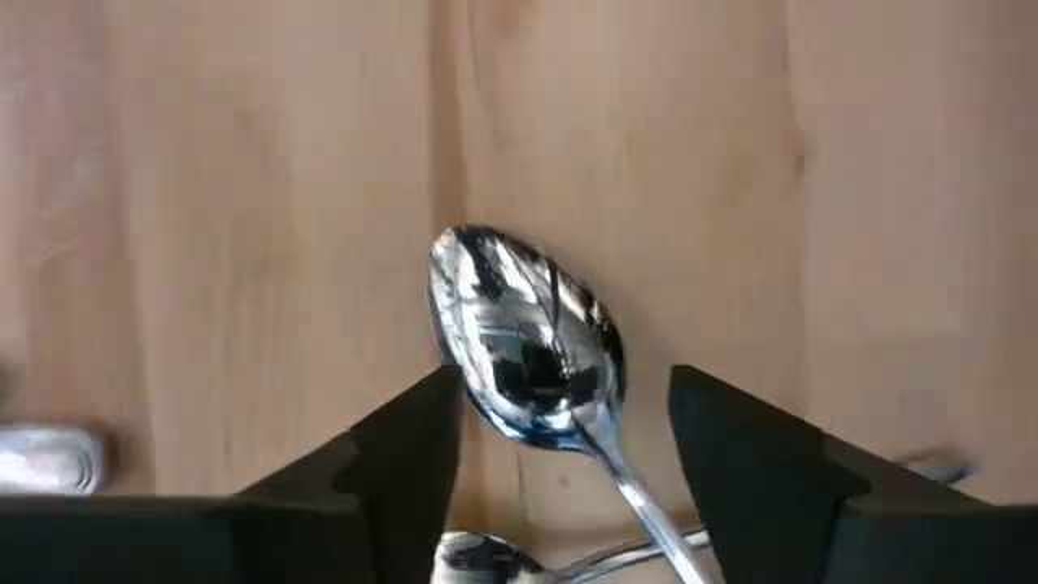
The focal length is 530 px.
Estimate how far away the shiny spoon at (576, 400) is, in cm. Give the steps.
Physical span ≈ 3.4 cm
Opposite edges: (538, 449), (622, 345)
Span in pixels = √((622 − 538)² + (449 − 345)²) = 134 px
Depth = focal length × physical span ÷ span in pixels = 530 × 3.4 ÷ 134 = 13.4 cm
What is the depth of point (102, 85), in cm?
13.8
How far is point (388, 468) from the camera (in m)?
0.06
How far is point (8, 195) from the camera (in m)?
0.14
